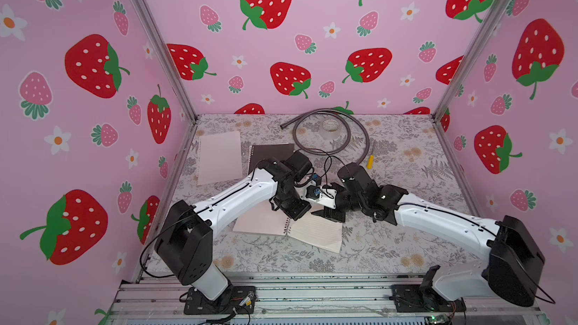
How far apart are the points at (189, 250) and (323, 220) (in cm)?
38.6
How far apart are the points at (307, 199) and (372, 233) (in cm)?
34.3
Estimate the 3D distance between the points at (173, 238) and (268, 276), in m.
0.452
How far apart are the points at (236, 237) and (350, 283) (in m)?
0.395
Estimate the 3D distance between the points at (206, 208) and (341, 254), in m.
0.541
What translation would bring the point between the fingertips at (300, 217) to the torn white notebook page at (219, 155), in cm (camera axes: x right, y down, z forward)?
-34.7, -18.0, 28.5
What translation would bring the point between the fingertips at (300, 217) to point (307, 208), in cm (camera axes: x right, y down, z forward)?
1.9, -5.4, -9.1
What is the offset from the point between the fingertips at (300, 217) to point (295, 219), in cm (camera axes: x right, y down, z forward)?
-1.3, -2.7, -10.5
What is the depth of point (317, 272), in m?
0.809
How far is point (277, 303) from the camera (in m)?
0.758
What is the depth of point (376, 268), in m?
0.815
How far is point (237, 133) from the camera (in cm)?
117.6
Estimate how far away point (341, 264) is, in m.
0.823
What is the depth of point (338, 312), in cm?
74.3
